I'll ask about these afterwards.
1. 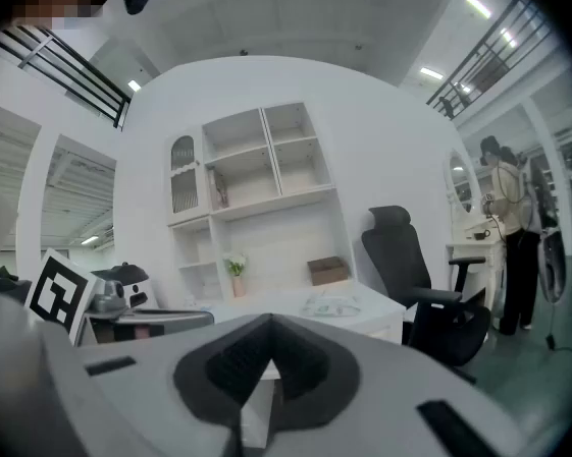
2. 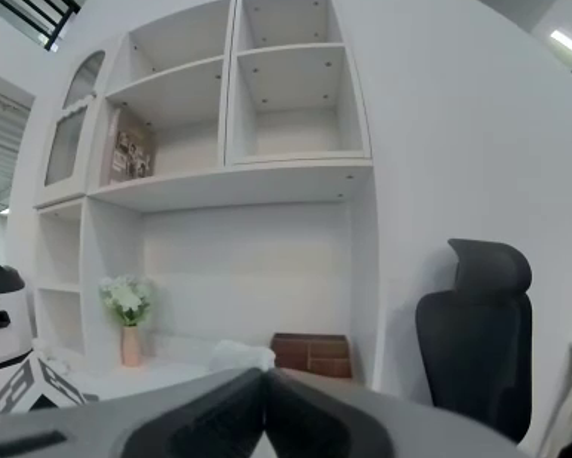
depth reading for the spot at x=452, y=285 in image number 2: 566 mm.
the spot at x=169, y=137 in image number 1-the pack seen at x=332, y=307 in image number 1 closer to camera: The pack seen at x=332, y=307 in image number 1.
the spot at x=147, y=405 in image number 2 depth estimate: 51 mm.
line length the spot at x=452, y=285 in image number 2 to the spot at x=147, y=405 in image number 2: 754 mm.
